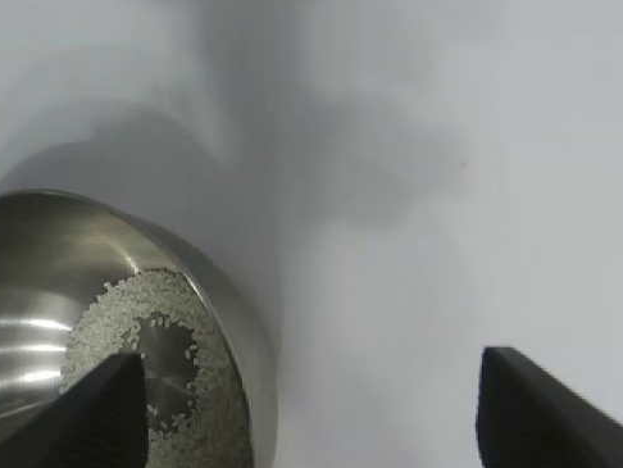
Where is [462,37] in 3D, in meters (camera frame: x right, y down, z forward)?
(0.065, -0.085, 0.285)

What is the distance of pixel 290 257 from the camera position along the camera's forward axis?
30.5cm

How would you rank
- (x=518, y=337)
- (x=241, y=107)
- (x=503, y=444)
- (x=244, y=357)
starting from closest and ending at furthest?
(x=503, y=444) → (x=244, y=357) → (x=518, y=337) → (x=241, y=107)

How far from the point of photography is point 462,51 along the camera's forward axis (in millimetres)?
285

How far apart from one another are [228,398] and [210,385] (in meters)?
0.011

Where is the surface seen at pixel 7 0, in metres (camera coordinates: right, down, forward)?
(-0.165, -0.127, 0.357)

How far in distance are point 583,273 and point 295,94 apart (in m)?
0.147

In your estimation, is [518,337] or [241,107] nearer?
[518,337]

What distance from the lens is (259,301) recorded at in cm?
30.8

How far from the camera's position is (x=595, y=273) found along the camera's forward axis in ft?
0.878

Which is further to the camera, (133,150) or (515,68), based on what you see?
(133,150)

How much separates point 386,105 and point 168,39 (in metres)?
0.117

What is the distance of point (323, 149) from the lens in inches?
11.88

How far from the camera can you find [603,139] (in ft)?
0.880

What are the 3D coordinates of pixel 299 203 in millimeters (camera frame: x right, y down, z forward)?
(-6, -14, 304)

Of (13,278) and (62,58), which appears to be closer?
(13,278)

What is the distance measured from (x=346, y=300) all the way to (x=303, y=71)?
4.26 inches

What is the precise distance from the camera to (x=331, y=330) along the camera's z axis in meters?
0.298

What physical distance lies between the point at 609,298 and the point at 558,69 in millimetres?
95

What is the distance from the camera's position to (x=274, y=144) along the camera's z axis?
0.309 meters

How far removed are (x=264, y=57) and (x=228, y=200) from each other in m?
0.070

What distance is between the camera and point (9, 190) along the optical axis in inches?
13.85

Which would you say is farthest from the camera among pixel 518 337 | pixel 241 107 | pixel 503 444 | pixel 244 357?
pixel 241 107
